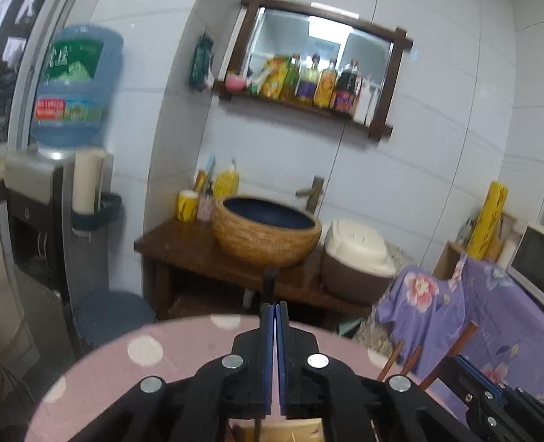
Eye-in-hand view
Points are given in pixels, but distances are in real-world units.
* **the spot at pixel (300,28) distance from the spot at pixel (379,369):** 130 centimetres
* **the spot at pixel (285,90) to the spot at pixel (311,189) dist:** 43 centimetres
* **spatial distance the spot at pixel (475,385) to the spot at pixel (316,391):** 12 centimetres
* **depth of the spot at pixel (285,90):** 97 centimetres
* **farther from viewpoint the spot at pixel (316,391) vs the spot at pixel (379,369):** The spot at pixel (379,369)
* **range to the spot at pixel (311,189):** 105 centimetres
